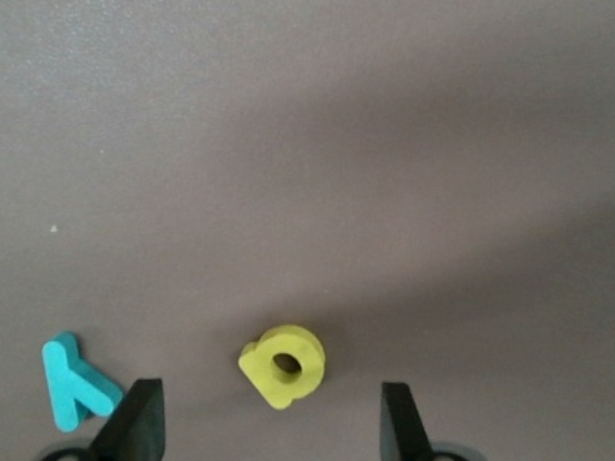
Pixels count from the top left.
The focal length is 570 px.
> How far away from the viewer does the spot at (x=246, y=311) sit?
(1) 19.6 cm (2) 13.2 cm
(1)
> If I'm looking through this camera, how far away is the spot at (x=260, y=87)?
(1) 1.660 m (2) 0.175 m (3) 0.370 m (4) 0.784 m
(2)
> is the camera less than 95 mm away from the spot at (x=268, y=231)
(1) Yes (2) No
(2)
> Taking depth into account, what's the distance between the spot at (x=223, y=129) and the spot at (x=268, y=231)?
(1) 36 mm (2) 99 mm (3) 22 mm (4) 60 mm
(1)
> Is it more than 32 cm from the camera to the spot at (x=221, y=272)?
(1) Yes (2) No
(2)
